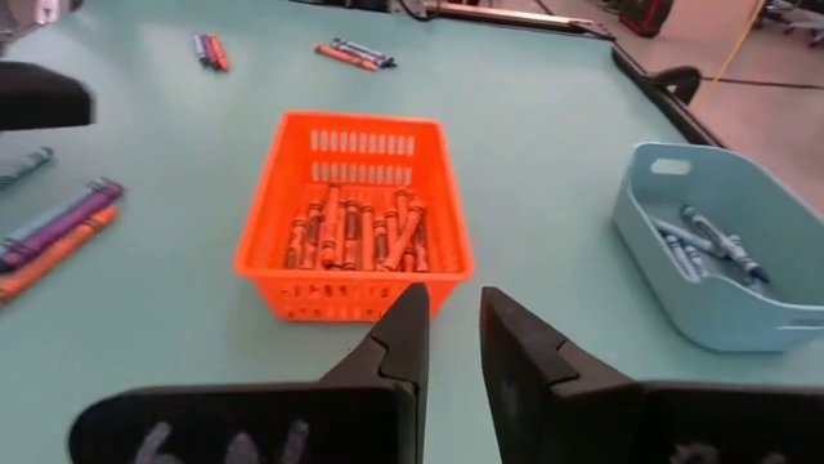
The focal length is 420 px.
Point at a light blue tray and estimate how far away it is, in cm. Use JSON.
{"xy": [730, 320], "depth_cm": 22.8}
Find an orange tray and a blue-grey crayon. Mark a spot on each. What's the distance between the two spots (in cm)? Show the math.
Orange tray: at (379, 154), depth ≈ 31.1 cm
Blue-grey crayon: at (702, 244), depth ≈ 31.5 cm
Difference in the image plane ≈ 25.4 cm
Depth difference = 31.5 - 31.1 = 0.4 cm
Total distance = √(difference in the image plane² + depth difference²) = √(25.4² + 0.4²) = 25.4 cm
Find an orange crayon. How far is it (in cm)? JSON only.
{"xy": [65, 246], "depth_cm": 25.0}
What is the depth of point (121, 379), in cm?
20.3
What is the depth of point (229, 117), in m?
0.38
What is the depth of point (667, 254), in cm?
26.1
